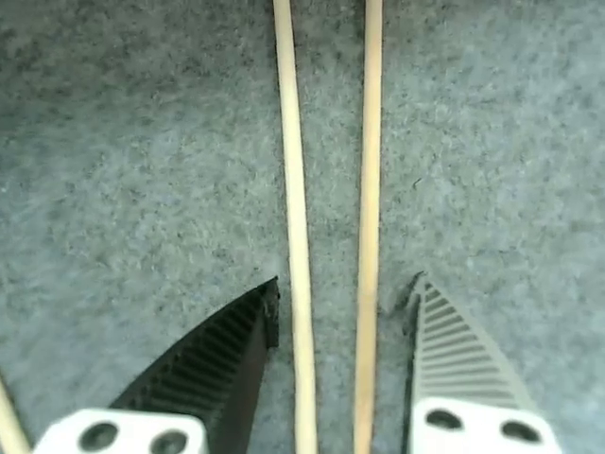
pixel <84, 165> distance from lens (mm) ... 138
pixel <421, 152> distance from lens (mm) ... 133
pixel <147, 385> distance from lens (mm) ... 87
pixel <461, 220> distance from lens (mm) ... 128
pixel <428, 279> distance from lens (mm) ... 121
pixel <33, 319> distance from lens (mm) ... 129
